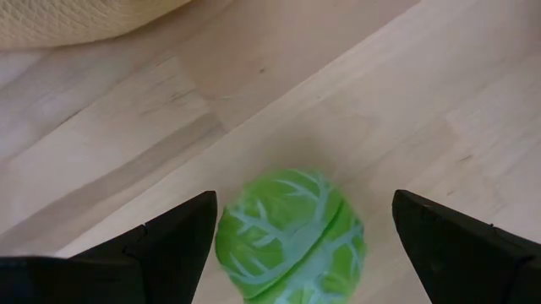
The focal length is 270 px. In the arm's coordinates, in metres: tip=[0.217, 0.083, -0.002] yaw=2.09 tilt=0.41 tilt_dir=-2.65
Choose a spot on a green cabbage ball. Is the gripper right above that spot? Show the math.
Green cabbage ball: at (292, 247)
Going straight down, the gripper lands at: (298, 202)
Offset right in the image ≈ -0.005 m
Offset up in the image ≈ -0.010 m
Image right, in the arm's axes = (cos(yaw), sin(yaw)) = (cos(2.09), sin(2.09)) = (-0.496, 0.868)
Image up, in the arm's axes = (-sin(yaw), cos(yaw)) = (-0.868, -0.496)
Move = offset right × image right + offset up × image up = -0.005 × (-0.496, 0.868) + (-0.010) × (-0.868, -0.496) = (0.011, 0.001) m
New position = tip + move = (0.217, 0.083) + (0.011, 0.001) = (0.228, 0.084) m
Distance to move = √(0.011² + 0.001²) = 0.011 m
Lined up (within 0.02 m)? 0.011 < 0.02, so yes
